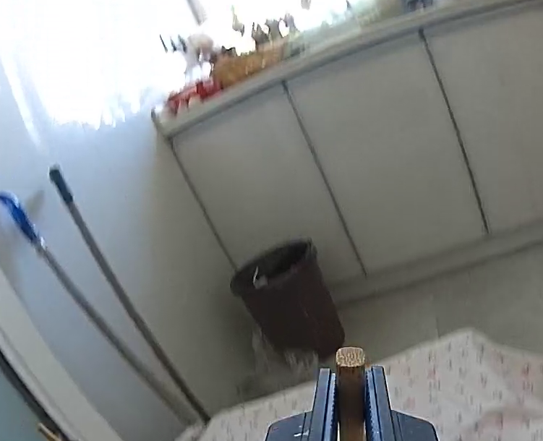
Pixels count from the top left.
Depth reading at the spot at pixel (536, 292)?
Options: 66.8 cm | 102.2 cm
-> 102.2 cm
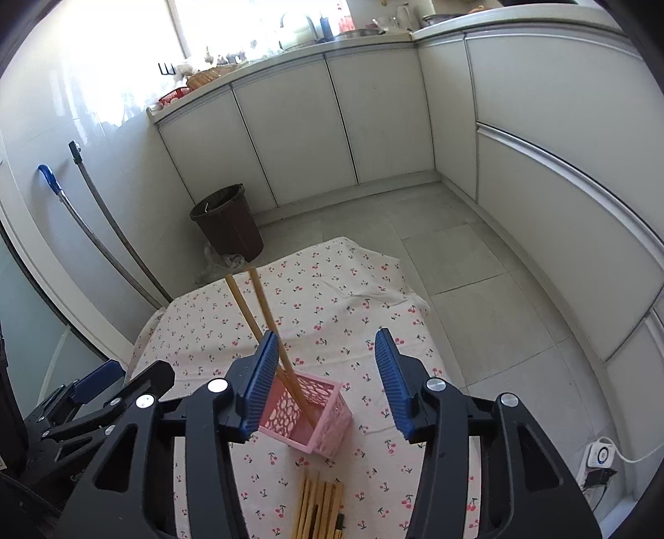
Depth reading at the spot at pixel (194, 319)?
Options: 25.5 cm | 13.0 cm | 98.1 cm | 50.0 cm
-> 50.0 cm
